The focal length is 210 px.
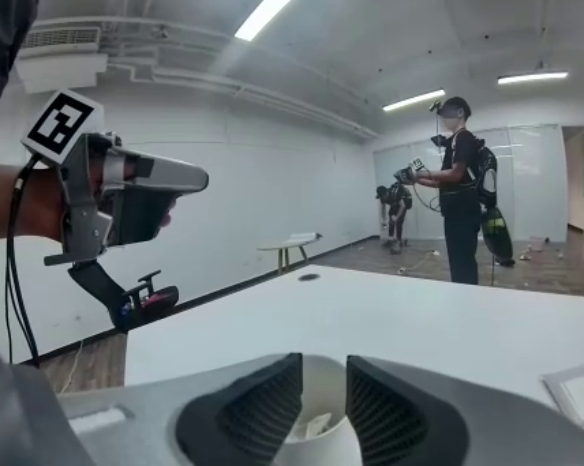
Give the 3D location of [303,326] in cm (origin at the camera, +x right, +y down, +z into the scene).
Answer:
(1.7, 15.5, 32.2)

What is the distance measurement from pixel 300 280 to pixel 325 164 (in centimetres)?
363.4

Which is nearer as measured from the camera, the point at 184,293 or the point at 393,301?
the point at 393,301

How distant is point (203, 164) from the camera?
2.54m

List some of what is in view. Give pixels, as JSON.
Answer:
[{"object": "cup", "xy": [318, 458]}]

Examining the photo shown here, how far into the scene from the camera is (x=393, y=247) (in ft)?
10.53

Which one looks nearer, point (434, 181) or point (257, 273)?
point (434, 181)

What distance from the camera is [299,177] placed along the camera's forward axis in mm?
3468

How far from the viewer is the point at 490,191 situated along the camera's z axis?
37.58 inches

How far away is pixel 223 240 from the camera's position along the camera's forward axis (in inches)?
105.08

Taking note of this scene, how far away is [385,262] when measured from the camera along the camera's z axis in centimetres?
282.1

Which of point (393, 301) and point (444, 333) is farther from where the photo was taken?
point (393, 301)

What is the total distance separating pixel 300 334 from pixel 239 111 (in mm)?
3254

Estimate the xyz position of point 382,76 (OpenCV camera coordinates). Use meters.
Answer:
(1.566, -3.004, 3.272)

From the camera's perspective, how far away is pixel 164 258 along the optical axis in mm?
2219

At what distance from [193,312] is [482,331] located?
1.819 feet

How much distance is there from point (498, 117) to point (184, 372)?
4.98 meters

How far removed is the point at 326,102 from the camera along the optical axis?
3.64 meters
